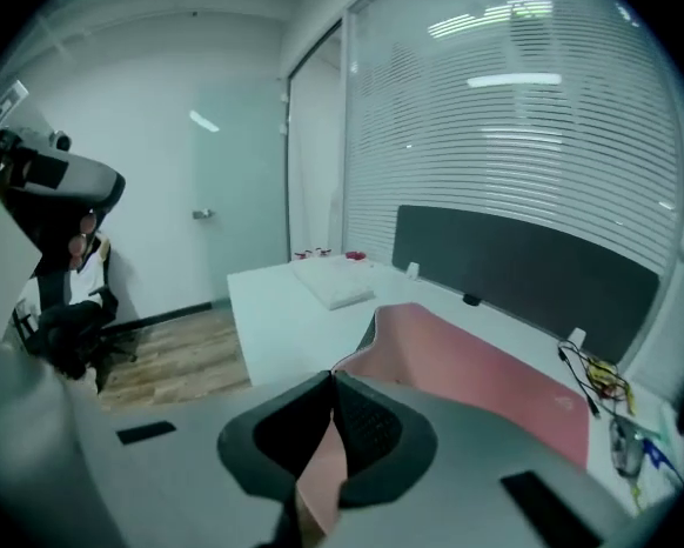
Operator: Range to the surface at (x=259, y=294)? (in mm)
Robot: 464mm.
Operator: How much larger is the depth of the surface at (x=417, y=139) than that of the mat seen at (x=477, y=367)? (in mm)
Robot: 287mm.
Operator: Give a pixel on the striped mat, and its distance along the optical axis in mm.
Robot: I can't see the striped mat here.
